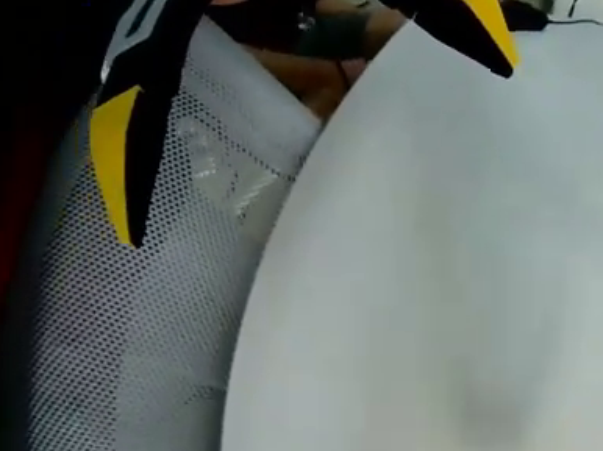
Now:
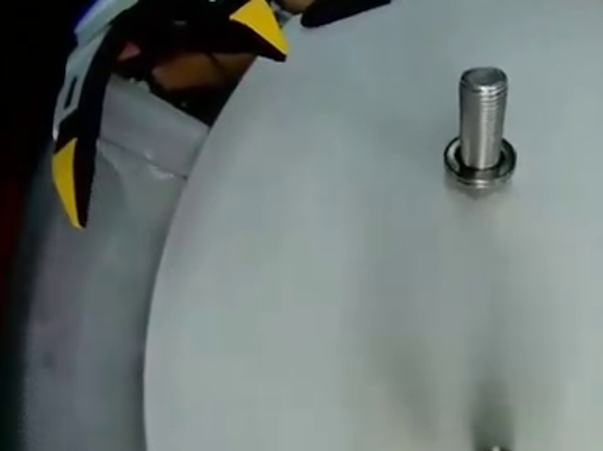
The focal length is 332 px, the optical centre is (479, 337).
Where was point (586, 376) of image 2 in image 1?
out of view
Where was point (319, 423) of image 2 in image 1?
out of view
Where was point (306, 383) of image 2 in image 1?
out of view
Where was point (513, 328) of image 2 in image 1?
out of view
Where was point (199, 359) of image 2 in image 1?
out of view
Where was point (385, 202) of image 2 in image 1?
[593, 333]
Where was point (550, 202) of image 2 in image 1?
out of view
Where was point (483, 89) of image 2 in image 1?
out of view
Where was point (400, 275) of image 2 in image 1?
out of view
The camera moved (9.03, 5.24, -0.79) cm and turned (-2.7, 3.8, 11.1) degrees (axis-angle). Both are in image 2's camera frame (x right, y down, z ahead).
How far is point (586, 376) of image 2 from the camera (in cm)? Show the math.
Same point in image 1: out of view, so can't triangulate
Estimated depth ~ 14.2 cm
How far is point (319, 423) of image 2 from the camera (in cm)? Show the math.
Same point in image 1: out of view, so can't triangulate
Estimated depth ~ 13.5 cm
